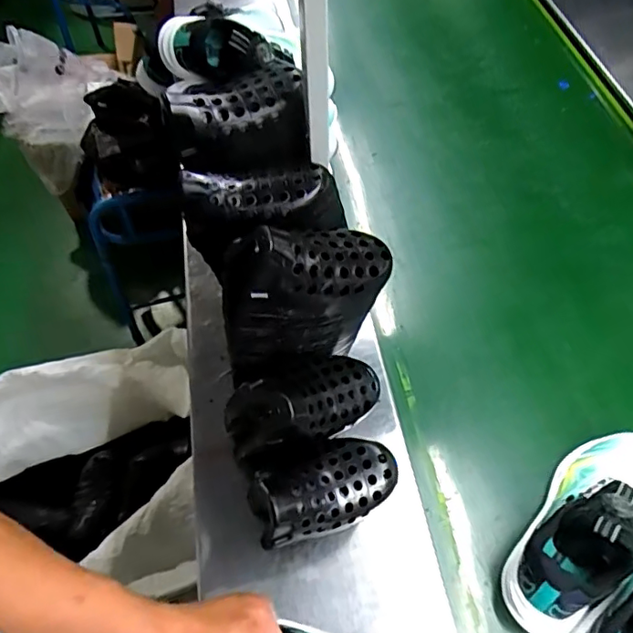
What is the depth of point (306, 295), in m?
0.44
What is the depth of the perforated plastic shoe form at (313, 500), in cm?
46.1
